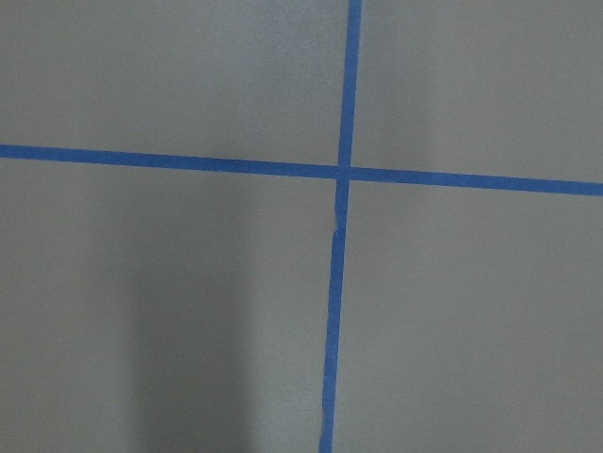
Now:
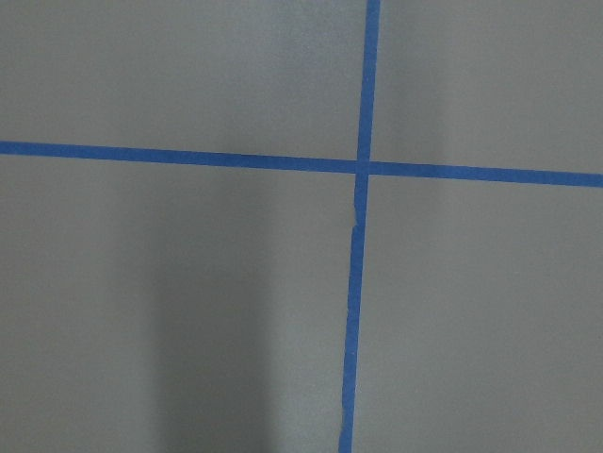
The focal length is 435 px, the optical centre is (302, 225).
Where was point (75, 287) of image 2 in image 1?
[54, 291]
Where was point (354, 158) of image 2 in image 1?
[335, 163]
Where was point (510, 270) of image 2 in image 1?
[487, 275]
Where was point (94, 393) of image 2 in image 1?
[72, 398]
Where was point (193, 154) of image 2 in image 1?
[175, 158]
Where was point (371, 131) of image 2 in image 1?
[352, 137]
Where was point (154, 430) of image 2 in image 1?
[133, 436]
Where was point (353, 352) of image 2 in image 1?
[334, 356]
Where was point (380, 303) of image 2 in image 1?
[360, 307]
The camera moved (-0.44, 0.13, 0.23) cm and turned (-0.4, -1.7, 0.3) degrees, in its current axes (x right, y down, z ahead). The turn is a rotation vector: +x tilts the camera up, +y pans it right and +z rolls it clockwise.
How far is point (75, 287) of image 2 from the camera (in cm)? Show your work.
Same point in image 1: (54, 291)
Lens distortion: small
With the camera's turn undone = (54, 291) rotated by (0.4, 1.7, -0.3) degrees = (71, 288)
Parallax in x = 71 - 75 = -4 px, too small to triangulate
Depth by eye: about 33.6 cm
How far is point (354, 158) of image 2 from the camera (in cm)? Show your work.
Same point in image 1: (335, 163)
Lens distortion: small
With the camera's turn undone = (335, 163) rotated by (0.4, 1.7, -0.3) degrees = (348, 160)
Parallax in x = 348 - 354 = -6 px, too small to triangulate
Depth by eye: about 33.1 cm
